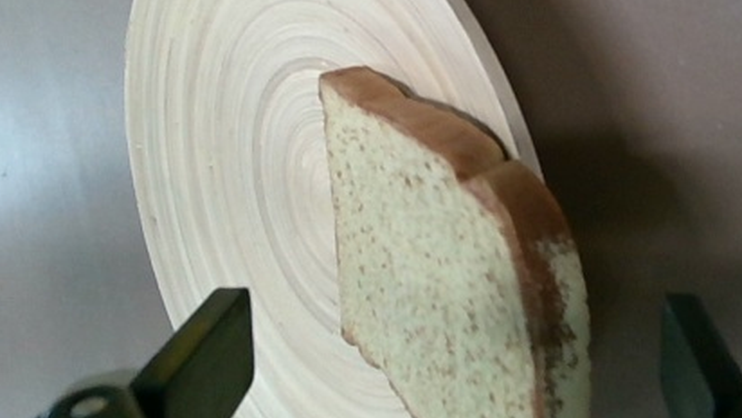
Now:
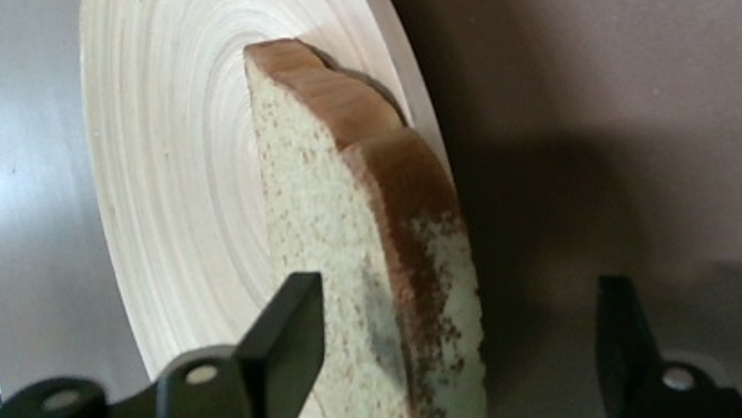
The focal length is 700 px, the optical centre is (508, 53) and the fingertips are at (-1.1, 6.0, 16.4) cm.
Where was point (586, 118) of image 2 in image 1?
[647, 125]
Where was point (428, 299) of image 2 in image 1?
[552, 309]
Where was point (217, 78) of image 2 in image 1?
[270, 97]
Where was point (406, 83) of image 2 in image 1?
[510, 119]
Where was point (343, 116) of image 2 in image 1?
[457, 150]
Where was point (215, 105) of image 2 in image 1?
[267, 122]
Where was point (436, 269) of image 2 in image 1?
[557, 283]
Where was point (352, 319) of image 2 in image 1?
[462, 325]
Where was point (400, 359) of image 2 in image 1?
[528, 358]
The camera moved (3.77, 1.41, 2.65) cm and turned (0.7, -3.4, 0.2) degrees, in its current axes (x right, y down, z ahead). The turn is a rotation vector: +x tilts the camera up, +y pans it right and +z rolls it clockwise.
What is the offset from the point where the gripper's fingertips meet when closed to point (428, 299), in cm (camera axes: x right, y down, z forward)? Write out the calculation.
Match in image 1: (552, 309)
Lens distortion: small
With the camera's turn undone = (552, 309) rotated by (-0.7, 3.4, -0.2) degrees = (595, 320)
Parallax in x = 595 − 428 = 167 px
Pixels from centre = 595 − 508 = 87 px
Depth = (focal length × move right − pixels from centre × move ahead) ÷ parallax = (700 × 3.77 − 87 × 2.65) ÷ 167 = (2639 − 230.55) ÷ 167 = 2408.45 ÷ 167 = 14.4 cm
Right of the camera = (x − centre x) × depth ÷ focal length = (428 − 508) × 14.4 ÷ 700 = -1.6 cm
Down from the camera = (y − centre y) × depth ÷ focal length = (299 − 53) × 14.4 ÷ 700 = 5.1 cm
From the fingertips = (right, down, depth) − fingertips = (-1.6, 5.1, 14.4) − (-1.1, 6.0, 16.4) = (-0.5, -0.9, -2.0) cm
Would the fingertips close on that exact spot? maybe
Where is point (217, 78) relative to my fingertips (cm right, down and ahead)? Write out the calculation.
Match in image 1: (270, 97)
Lens distortion: small
With the camera's turn undone = (270, 97) rotated by (-0.7, 3.4, -0.2) degrees = (315, 105)
Parallax in x = 315 − 217 = 98 px
Pixels from centre = 315 − 508 = -193 px
Depth = (focal length × move right − pixels from centre × move ahead) ÷ parallax = (700 × 3.77 − (-193) × 2.65) ÷ 98 = (2639 − (-511.45)) ÷ 98 = 3150.45 ÷ 98 = 32.1 cm
Right of the camera ≈ -13.5 cm
Down from the camera ≈ 1.2 cm
From the fingertips = (right, down, depth) − fingertips = (-13.5, 1.2, 32.1) − (-1.1, 6.0, 16.4) = (-12.4, -4.8, 15.7) cm
Would the fingertips close on that exact spot? no
